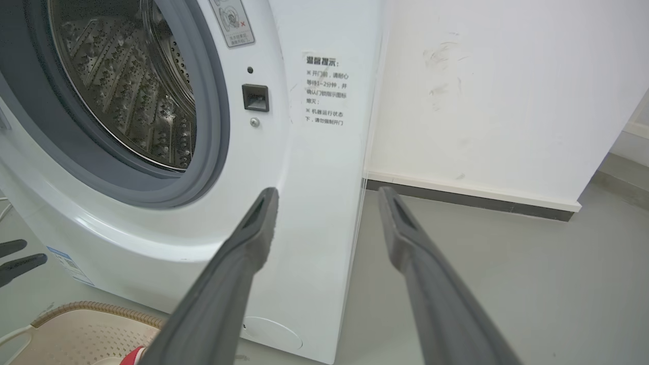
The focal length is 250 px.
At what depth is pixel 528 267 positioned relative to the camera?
661 millimetres

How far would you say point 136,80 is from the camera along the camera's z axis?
58.4 cm

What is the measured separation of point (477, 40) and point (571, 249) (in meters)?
0.663

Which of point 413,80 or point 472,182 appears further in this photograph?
point 472,182

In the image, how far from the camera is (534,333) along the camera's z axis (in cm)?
51.8

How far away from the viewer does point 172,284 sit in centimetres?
41.2

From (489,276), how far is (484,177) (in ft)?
1.048

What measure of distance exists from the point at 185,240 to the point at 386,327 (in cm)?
43.3

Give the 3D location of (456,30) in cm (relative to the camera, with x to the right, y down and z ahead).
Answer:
(33.8, -39.2, 63.0)

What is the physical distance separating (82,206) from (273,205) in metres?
0.463

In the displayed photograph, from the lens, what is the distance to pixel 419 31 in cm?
65.4

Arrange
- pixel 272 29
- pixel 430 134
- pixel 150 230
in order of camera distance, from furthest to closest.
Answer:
pixel 430 134
pixel 150 230
pixel 272 29

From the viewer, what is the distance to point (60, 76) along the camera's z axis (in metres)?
0.354

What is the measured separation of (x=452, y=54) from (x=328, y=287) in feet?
2.224

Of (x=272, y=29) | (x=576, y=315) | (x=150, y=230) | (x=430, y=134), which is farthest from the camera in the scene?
(x=430, y=134)

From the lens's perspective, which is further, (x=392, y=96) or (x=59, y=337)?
(x=392, y=96)

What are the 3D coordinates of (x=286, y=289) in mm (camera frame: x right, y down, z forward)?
(-52, 144, 337)

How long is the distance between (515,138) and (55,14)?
1017 millimetres

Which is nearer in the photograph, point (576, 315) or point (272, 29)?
point (272, 29)

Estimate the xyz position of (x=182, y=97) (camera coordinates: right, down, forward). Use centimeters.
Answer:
(-38.0, -22.8, 66.2)

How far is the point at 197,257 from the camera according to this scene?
0.348m

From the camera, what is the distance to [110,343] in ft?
1.394

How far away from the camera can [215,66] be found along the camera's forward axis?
21.3 cm
